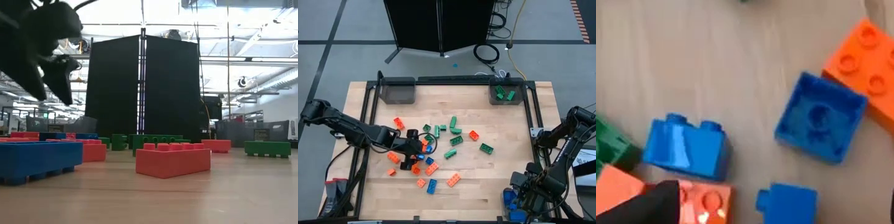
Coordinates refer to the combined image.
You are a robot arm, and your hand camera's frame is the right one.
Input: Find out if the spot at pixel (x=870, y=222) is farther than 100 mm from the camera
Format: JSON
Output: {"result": true}
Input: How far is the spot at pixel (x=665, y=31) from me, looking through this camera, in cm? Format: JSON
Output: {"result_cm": 21.8}
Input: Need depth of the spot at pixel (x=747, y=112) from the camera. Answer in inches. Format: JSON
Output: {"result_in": 8.0}
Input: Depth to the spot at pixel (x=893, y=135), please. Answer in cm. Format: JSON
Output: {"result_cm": 19.2}
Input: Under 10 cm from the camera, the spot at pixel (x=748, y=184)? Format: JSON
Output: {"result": false}
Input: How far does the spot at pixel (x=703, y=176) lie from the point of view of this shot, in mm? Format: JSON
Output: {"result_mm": 173}
